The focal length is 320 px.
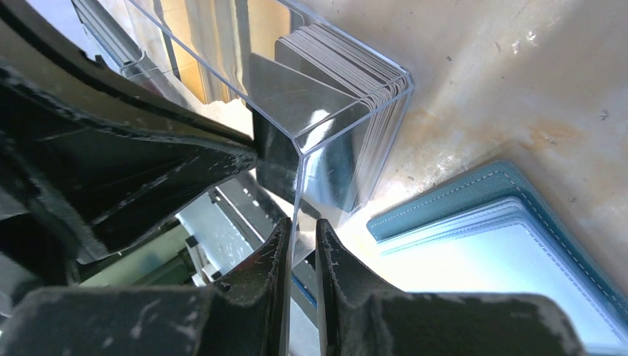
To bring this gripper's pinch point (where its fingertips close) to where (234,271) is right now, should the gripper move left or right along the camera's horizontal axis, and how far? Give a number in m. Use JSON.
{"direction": "left", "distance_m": 0.018}

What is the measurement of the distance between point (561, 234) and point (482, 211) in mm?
25

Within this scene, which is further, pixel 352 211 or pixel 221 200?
pixel 221 200

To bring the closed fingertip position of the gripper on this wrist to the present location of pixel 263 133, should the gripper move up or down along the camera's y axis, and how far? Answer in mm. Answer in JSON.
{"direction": "up", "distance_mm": 42}

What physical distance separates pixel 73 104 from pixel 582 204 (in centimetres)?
15.8

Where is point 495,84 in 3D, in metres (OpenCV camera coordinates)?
(0.060, -0.032, 0.105)

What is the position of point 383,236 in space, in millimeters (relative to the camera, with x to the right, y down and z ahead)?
(41, 34, 192)

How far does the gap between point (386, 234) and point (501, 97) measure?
0.340ft

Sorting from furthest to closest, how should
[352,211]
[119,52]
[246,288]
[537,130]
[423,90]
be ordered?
[119,52] > [352,211] > [423,90] > [537,130] > [246,288]

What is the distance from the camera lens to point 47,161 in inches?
3.86

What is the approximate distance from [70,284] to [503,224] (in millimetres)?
159

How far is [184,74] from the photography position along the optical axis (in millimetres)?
235

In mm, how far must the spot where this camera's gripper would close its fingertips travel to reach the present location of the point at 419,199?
56

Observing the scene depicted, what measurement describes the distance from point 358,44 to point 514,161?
0.077m

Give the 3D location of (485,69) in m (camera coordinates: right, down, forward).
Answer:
(0.056, -0.037, 0.105)

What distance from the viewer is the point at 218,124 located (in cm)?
15.2

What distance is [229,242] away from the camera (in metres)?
0.531

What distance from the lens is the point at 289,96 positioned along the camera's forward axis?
0.117 m

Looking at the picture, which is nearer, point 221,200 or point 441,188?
point 441,188

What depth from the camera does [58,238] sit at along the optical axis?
0.113m

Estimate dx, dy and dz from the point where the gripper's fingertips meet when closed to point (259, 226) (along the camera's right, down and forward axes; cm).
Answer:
(-6.0, 3.4, 22.8)

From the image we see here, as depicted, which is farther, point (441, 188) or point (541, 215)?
point (441, 188)

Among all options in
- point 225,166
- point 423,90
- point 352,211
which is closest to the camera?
point 423,90

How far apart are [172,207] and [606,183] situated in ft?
0.534

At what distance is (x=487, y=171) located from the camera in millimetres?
117

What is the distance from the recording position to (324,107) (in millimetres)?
112

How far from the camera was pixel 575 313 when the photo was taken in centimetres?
11.2
